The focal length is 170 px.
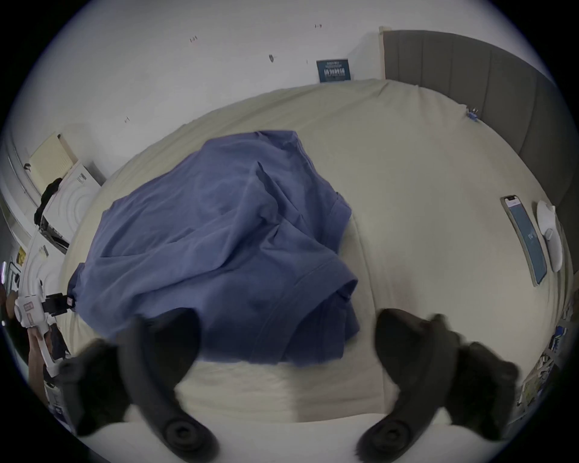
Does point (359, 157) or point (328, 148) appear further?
point (328, 148)

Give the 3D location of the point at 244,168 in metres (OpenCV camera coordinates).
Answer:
(-0.061, -0.085, 0.214)

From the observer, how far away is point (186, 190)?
23.3cm

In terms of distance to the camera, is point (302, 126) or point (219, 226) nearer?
point (219, 226)

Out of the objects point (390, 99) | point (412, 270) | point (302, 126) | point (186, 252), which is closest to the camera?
point (412, 270)

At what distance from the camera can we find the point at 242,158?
22.6cm

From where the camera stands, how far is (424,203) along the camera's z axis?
0.142 meters

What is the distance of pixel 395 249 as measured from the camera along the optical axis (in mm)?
127

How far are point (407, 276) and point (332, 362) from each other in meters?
0.089

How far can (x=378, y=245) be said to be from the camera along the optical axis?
13.3cm

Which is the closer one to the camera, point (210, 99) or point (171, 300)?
point (171, 300)

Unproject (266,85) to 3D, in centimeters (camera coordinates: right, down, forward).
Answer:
(-12.5, -77.3, 68.5)

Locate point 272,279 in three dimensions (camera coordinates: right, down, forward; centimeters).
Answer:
(-1.7, 4.7, 16.4)

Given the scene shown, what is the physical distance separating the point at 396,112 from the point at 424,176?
0.710 feet

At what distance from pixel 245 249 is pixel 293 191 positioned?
92mm

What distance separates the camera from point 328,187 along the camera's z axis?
172 millimetres

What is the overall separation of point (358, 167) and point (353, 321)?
0.549ft

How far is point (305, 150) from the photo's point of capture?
0.226 meters

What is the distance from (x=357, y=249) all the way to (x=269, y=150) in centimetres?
17.8

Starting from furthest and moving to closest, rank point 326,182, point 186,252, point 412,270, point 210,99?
point 210,99
point 186,252
point 326,182
point 412,270

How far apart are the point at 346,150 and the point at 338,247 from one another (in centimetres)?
14.6

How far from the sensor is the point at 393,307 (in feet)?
0.342

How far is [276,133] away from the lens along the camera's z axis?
25.5cm
